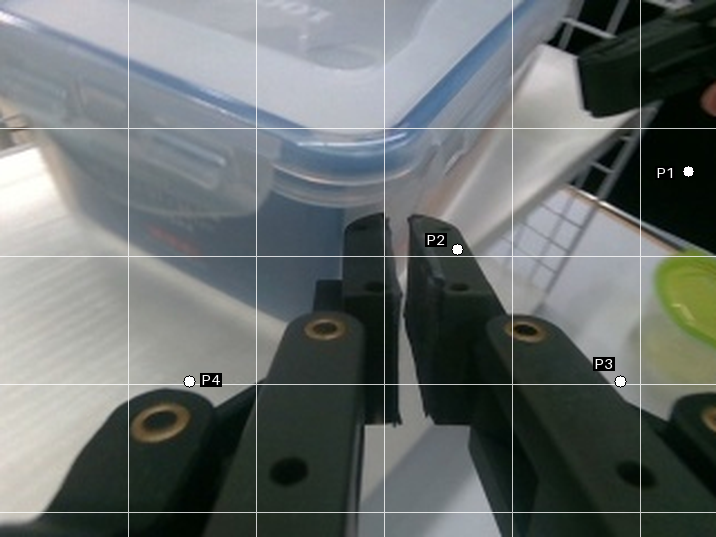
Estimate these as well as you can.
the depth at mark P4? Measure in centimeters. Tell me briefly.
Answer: 33.1 cm from the camera.
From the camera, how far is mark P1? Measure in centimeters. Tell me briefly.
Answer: About 74.0 cm.
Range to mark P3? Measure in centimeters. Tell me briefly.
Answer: 38.2 cm, roughly.
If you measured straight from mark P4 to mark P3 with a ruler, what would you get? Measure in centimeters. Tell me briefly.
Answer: Around 32.8 cm, point to point.
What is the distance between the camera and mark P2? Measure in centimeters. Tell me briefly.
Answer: Depth: 10.1 cm.
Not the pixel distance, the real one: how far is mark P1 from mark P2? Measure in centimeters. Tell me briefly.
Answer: 81.8 cm
